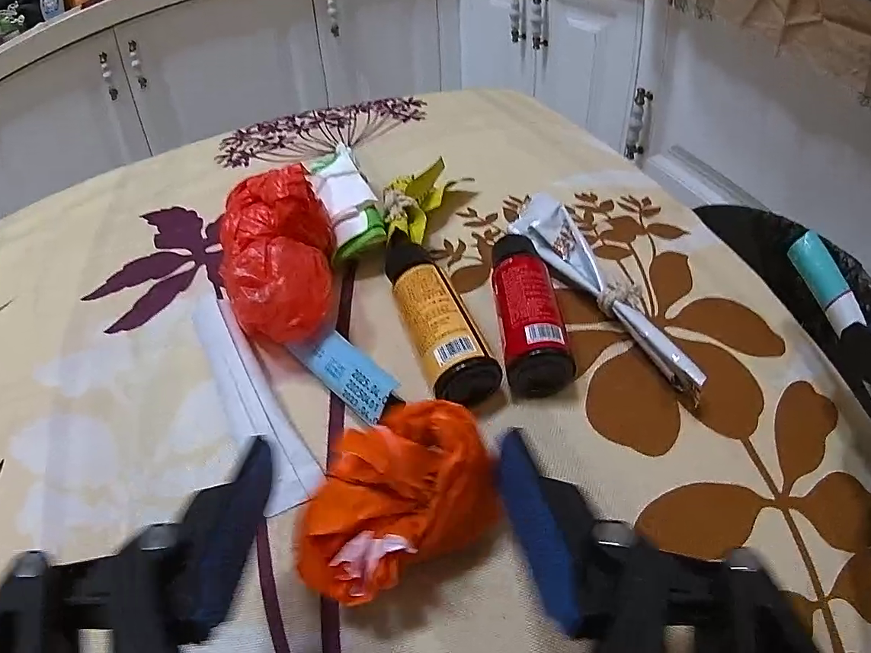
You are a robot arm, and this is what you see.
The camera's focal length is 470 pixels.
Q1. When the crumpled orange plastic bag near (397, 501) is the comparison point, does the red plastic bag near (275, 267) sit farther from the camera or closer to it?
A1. farther

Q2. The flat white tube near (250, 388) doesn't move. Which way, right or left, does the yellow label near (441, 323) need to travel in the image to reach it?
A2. left

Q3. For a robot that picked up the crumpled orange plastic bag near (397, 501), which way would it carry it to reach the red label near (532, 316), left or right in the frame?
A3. right

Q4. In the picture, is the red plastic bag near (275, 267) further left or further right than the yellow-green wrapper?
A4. left

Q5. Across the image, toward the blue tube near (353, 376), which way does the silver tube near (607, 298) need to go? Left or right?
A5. left

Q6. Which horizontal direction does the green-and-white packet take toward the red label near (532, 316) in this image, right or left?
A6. right

